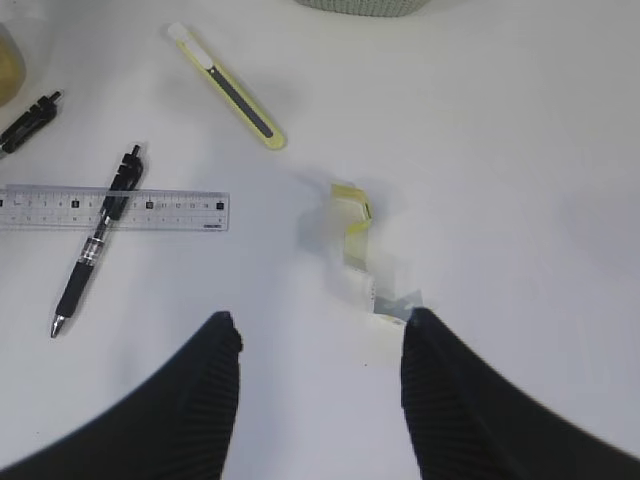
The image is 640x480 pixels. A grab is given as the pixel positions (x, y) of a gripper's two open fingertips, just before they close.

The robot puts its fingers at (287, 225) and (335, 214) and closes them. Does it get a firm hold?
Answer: No

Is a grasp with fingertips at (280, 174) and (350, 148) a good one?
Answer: No

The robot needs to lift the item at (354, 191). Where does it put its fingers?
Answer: [[331, 214], [377, 201]]

